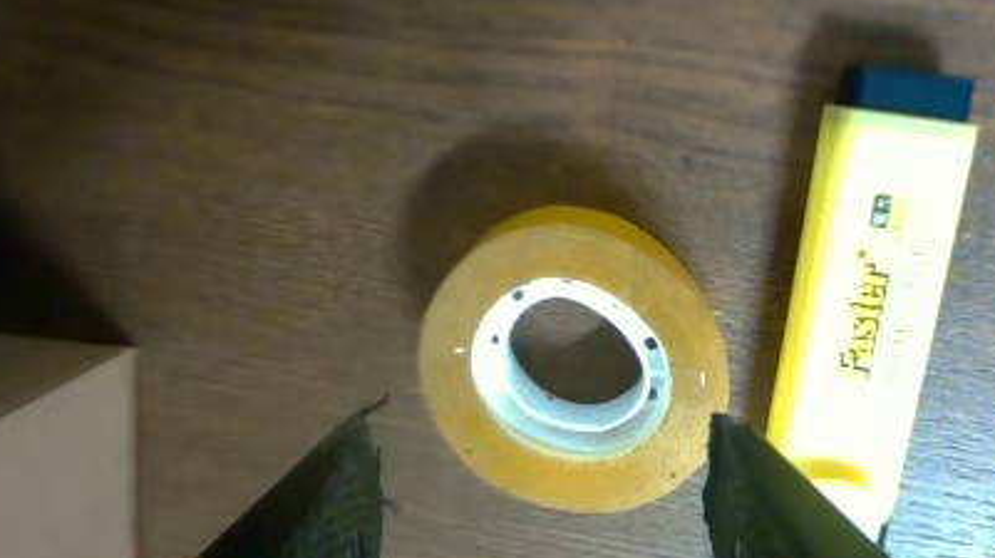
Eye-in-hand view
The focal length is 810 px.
Input: To push the yellow highlighter at 894,152 toward the tape roll at 586,457, which side of the yellow highlighter at 894,152 does my hand go on, right or left, from the camera's view?
A: left B: right
Output: B
Input: Tapping the yellow highlighter at 894,152 on its left edge sends it which way, away from the centre or toward the centre of the image?
A: toward the centre B: away from the centre
Output: B
